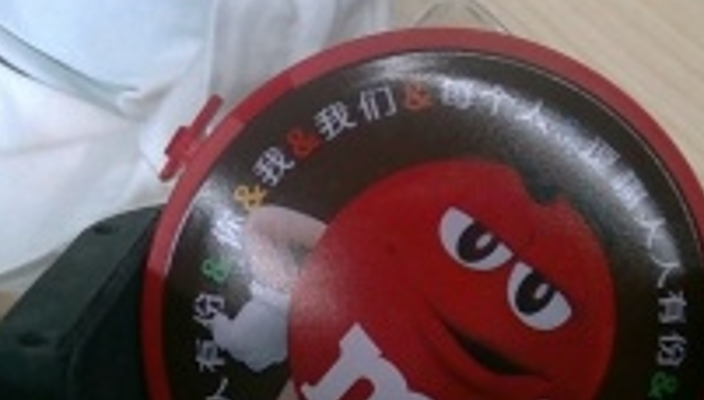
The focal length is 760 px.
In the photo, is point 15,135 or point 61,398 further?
point 15,135

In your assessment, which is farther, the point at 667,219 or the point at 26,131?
the point at 26,131

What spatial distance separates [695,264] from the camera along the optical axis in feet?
0.252

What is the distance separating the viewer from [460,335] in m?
0.076

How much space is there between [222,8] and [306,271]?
0.116 m

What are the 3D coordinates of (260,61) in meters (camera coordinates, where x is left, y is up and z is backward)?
(0.022, 0.034, -0.188)

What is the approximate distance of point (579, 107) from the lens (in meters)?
0.075

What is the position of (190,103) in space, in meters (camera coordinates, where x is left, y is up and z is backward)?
(0.043, 0.026, -0.204)

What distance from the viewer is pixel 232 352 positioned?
76 millimetres

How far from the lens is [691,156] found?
30.3 cm

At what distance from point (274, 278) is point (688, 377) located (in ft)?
0.143

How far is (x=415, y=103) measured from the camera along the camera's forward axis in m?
0.074

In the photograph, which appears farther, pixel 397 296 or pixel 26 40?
pixel 26 40

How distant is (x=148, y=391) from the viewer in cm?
8.3

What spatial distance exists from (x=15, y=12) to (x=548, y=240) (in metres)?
0.248

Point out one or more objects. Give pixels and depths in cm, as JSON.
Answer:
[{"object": "round container", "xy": [436, 314], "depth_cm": 7.6}]

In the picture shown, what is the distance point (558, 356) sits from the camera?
0.077 metres
